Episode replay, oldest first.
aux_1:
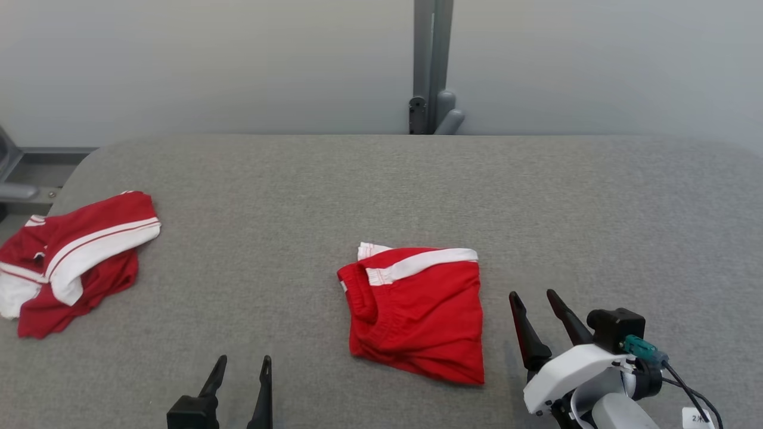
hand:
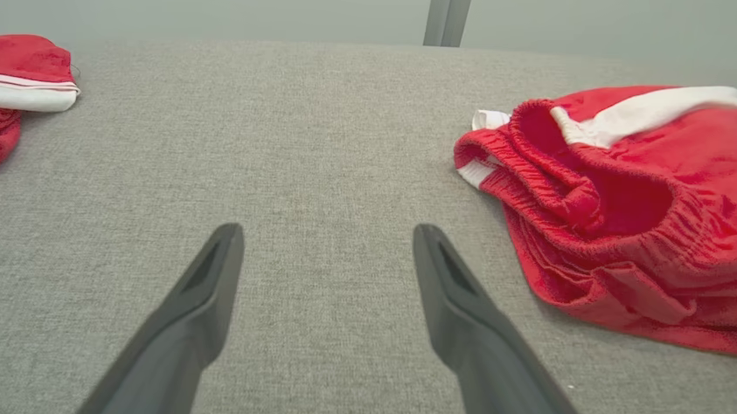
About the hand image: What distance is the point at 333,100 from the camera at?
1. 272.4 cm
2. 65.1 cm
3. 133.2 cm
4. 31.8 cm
4
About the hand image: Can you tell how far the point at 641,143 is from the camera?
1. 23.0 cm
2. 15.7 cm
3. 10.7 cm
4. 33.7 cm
1
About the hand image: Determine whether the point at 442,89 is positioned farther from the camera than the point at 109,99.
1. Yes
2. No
1
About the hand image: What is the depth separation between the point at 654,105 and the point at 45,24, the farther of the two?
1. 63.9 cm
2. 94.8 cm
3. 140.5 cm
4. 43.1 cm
4
